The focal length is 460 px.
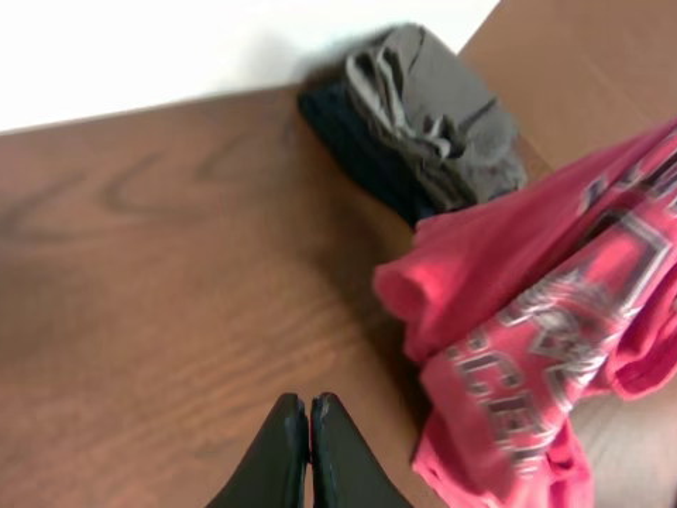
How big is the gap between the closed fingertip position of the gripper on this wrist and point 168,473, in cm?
29.2

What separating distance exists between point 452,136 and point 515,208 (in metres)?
0.276

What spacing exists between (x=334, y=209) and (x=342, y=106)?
0.459 feet

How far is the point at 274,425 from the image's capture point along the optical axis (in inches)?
2.99

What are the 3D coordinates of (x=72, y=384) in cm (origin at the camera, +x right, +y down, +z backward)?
(-19.8, 9.7, -32.7)

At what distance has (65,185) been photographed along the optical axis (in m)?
0.407

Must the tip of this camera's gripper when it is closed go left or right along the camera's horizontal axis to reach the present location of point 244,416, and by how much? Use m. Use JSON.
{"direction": "left", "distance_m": 0.072}

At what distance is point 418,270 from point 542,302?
10.3 cm

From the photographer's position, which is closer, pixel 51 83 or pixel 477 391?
pixel 477 391

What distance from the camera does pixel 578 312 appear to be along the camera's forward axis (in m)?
0.321

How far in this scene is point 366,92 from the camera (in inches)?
22.44

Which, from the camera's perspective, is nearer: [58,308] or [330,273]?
[58,308]

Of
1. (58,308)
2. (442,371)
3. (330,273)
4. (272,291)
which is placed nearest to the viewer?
(58,308)

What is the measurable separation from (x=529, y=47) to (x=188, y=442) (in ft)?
2.902

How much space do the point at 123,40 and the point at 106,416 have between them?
33.5 centimetres

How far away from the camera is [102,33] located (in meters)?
0.395

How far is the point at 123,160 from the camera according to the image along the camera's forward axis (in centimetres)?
45.3

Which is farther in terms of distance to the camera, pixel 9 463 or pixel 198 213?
pixel 198 213

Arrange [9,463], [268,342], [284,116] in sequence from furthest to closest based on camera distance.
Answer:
[284,116] → [268,342] → [9,463]

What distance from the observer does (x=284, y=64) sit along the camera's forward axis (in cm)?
61.4

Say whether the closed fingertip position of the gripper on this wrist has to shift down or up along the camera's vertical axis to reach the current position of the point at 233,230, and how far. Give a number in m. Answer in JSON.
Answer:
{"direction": "up", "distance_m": 0.058}

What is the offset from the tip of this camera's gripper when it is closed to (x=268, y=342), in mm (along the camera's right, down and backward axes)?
(-59, 49, -331)

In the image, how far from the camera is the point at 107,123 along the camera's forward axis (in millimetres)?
467

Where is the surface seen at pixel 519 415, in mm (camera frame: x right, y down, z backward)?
(136, 122, -352)

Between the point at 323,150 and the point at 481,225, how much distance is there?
0.298m

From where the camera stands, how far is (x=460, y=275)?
1.268 feet

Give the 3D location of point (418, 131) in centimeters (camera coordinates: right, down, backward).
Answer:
(10.3, -16.0, -60.6)
